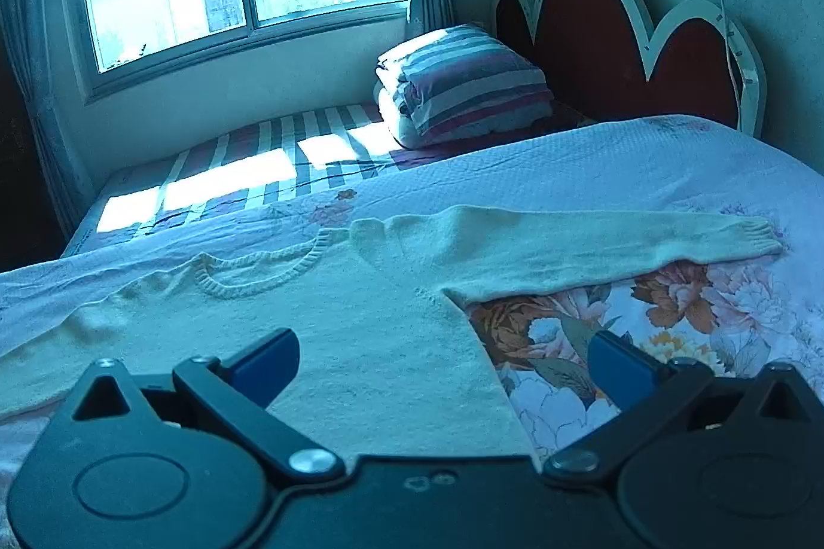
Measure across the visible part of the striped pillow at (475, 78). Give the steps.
Real size: about 49.0 cm
Edges: (392, 97), (535, 66)
Size in the image = sqrt((535 - 392)^2 + (97 - 66)^2) = 146 px
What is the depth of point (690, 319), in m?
0.334
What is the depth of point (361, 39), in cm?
186.3
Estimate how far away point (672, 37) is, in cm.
100.2
